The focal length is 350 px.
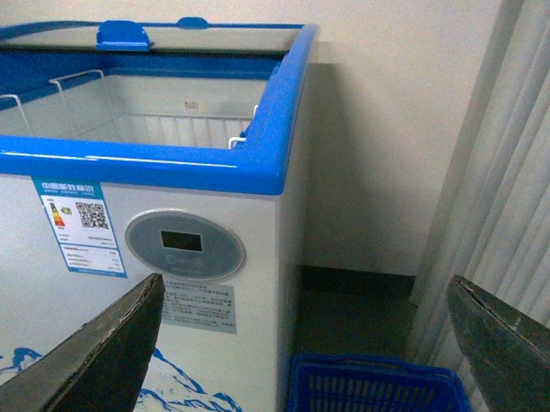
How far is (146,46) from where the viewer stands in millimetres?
520

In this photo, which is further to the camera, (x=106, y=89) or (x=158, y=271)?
(x=106, y=89)

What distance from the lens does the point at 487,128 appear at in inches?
24.80

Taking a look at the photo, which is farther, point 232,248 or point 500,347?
point 232,248

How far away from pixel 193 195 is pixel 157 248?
7.6 centimetres

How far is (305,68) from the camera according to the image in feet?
1.528

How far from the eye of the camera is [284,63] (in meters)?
0.461

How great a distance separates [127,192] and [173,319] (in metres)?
0.158

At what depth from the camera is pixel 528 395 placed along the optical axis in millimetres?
72

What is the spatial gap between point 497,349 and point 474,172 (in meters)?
0.702

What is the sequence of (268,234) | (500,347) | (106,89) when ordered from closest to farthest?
1. (500,347)
2. (268,234)
3. (106,89)

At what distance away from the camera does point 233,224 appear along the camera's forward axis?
0.968 feet

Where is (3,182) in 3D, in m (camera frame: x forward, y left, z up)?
(0.313, 0.249, 0.021)

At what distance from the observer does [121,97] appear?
2.734ft

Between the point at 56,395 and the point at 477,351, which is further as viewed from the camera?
the point at 477,351

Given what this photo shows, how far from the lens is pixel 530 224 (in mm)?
511

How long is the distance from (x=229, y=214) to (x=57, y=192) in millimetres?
161

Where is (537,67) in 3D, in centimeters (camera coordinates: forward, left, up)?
(50.5, -38.4, 20.3)

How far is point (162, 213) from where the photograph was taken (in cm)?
30.2

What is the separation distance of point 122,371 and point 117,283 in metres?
0.315

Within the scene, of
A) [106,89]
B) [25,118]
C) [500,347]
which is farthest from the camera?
[106,89]

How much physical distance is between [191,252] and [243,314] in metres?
0.088

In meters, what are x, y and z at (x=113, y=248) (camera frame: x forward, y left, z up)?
(0.335, 0.158, -0.042)
